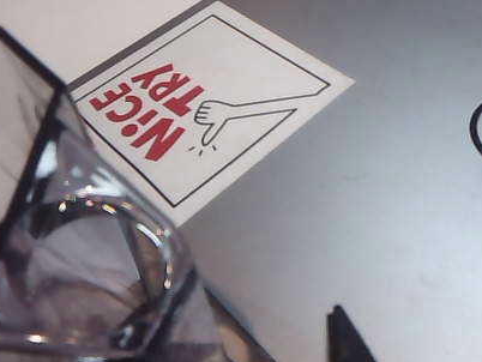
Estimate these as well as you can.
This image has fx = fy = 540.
### How far forward of the tool tip is the silver laptop, along the tool axis? Give it in cm. Roughly is fine.
about 7cm

### How far forward of the tool tip is the white sticker, along the tool axis? Give it in cm. Roughly is fine.
about 13cm

### State the lateral offset of the white sticker with respect to the gripper tips. Give it in cm. Roughly is fine.
left: 3cm

### Measure the sideways offset of the silver laptop from the jaws. Give it in cm. Roughly is fine.
right: 6cm

